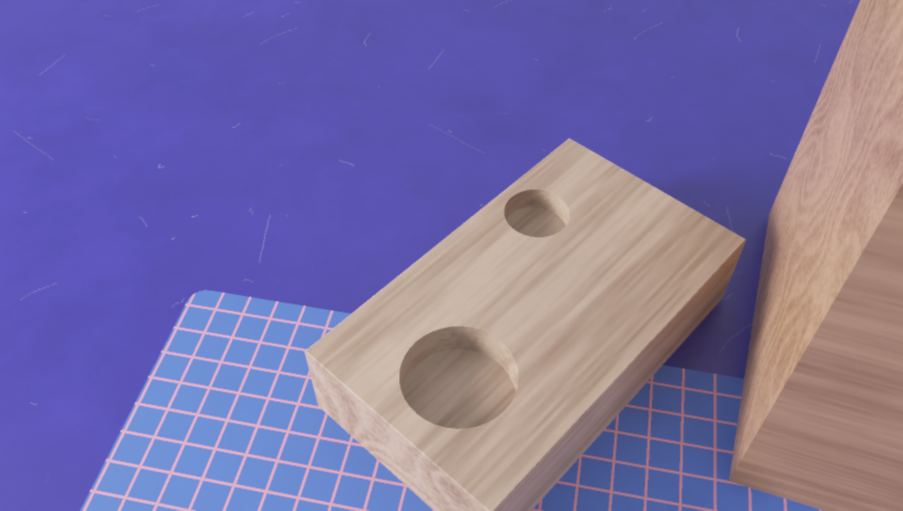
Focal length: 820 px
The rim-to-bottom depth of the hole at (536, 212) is 13mm.
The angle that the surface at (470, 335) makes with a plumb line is 0°.
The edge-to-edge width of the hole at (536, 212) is 34mm.
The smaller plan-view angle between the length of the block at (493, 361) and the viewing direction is 43°.
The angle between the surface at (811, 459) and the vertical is 0°.
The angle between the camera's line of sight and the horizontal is 50°.
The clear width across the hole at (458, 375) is 52mm.
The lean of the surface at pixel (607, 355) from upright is 90°.
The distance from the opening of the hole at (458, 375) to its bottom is 19mm.
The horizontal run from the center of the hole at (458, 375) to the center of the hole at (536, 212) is 105mm.
